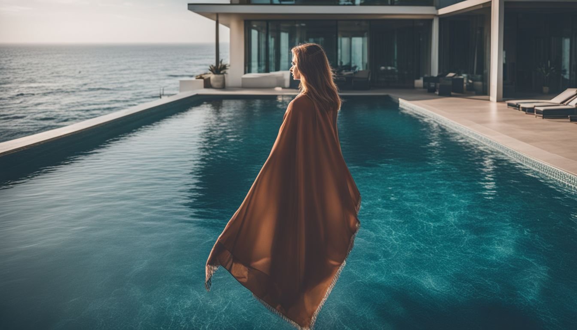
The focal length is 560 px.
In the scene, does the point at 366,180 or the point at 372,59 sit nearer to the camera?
the point at 366,180

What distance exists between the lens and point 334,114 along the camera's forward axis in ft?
9.95

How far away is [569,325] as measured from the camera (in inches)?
131

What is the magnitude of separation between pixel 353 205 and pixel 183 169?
18.0 ft

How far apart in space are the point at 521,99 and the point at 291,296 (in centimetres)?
1619

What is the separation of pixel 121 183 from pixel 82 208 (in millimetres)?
1221

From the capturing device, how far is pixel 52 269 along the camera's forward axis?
4.36m

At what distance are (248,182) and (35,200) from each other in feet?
8.56

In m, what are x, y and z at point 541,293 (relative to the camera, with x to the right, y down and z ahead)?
(1.75, 0.89, 3.85)

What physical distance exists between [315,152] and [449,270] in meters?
1.97

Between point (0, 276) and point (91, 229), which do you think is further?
point (91, 229)

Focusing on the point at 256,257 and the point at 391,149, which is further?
the point at 391,149

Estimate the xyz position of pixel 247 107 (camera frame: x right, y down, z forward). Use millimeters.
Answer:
(-1228, -1710, 16626)

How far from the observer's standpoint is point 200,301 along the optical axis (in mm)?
3754

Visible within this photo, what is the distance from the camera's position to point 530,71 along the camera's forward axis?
2072 cm

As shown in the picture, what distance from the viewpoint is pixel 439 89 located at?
19.2 meters

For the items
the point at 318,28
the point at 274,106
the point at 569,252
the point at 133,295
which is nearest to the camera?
the point at 133,295

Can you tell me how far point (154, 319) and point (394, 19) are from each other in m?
22.2

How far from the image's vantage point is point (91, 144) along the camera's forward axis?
1032 centimetres

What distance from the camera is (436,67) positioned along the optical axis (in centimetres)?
2239

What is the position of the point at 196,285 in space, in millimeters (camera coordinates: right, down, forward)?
(-666, 874, 4035)

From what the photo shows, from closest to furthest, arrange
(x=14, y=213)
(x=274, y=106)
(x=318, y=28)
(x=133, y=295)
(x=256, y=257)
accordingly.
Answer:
(x=256, y=257), (x=133, y=295), (x=14, y=213), (x=274, y=106), (x=318, y=28)

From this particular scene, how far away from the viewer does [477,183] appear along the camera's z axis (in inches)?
287
